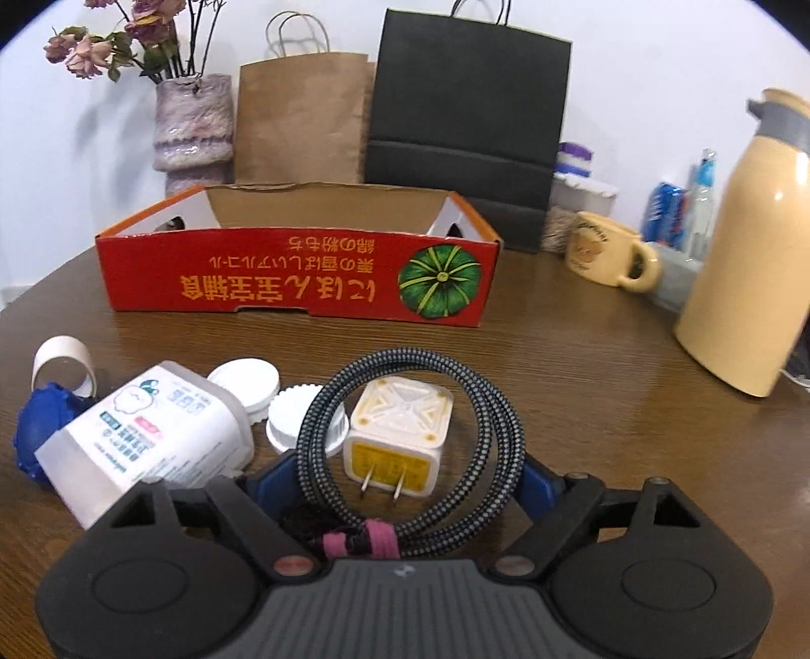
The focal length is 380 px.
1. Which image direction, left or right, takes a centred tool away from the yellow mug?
Left.
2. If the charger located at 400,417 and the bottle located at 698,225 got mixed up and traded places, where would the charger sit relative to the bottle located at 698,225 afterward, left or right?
Right.
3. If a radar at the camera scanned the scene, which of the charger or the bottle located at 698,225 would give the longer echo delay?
The bottle.
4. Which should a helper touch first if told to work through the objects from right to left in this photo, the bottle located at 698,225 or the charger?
The bottle.
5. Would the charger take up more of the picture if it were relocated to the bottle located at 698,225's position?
No.
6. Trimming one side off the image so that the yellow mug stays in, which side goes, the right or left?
Left.
